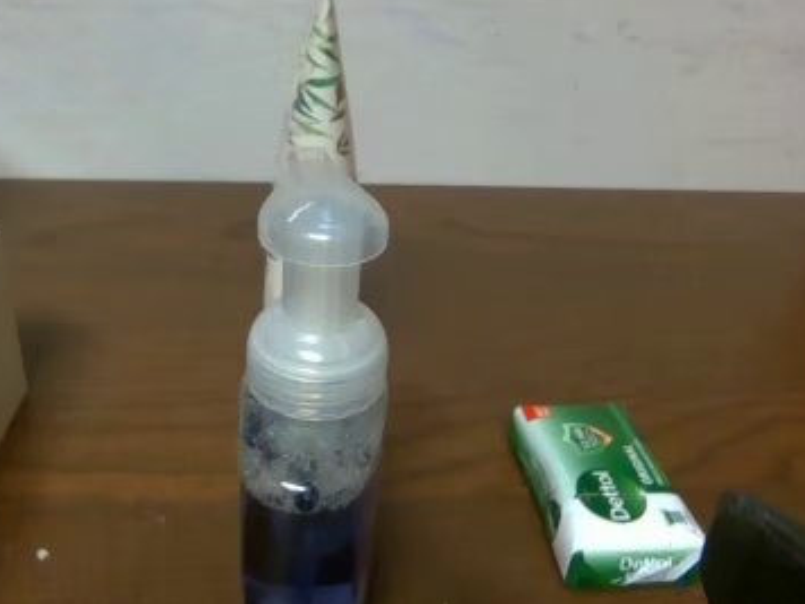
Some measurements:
Q1. What lateral offset separates the green soap pack at (625, 532) from the gripper's fingertips?
1. right 0.109 meters
2. left 0.109 meters
A1. 1.

Q2. how far do I still have to push forward to be even with the green soap pack at (625, 532)
1. 0.144 meters
2. 0.074 meters
3. 0.038 meters
A2. 1.

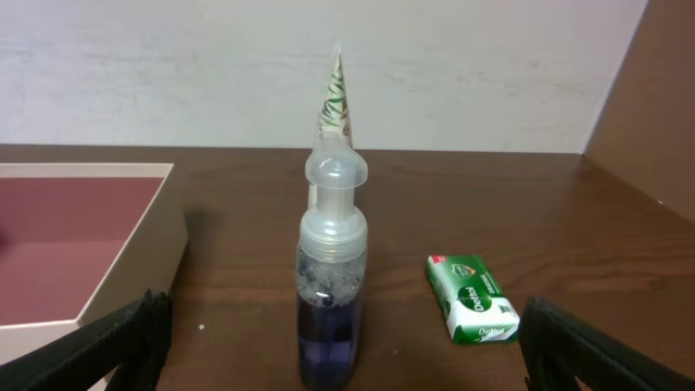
Q3. What lateral offset separates the green soap pack at (481, 318) from the gripper's fingertips?
1. left 0.109 meters
2. right 0.109 meters
A3. 2.

Q4. how far do I still have to push forward to be even with the green soap pack at (481, 318)
1. 0.143 meters
2. 0.072 meters
A4. 1.

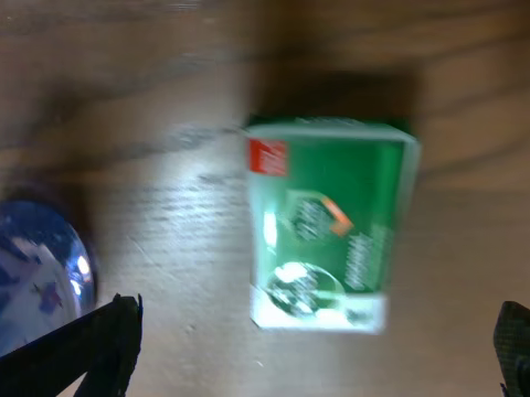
Q5. What lateral offset separates the green soap pack at (334, 164) from the gripper's fingertips?
A5. Right 0.005 meters

Q6. how far do I still have to push forward to be even with the green soap pack at (334, 164)
1. 0.036 meters
2. 0.161 meters
3. 0.076 meters
A6. 1.

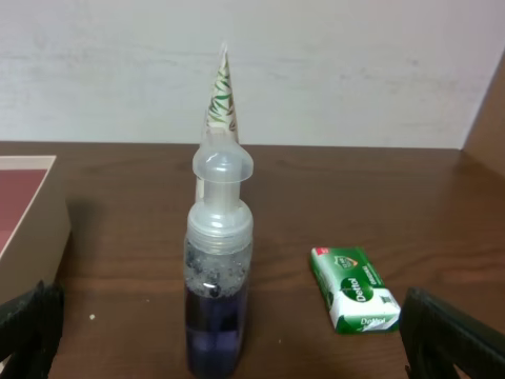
Q7. What lateral offset separates the green soap pack at (363, 306) from the gripper's fingertips?
1. left 0.109 meters
2. right 0.109 meters
A7. 2.

Q8. how far do I still have to push forward to be even with the green soap pack at (363, 306)
1. 0.144 meters
2. 0.095 meters
A8. 1.

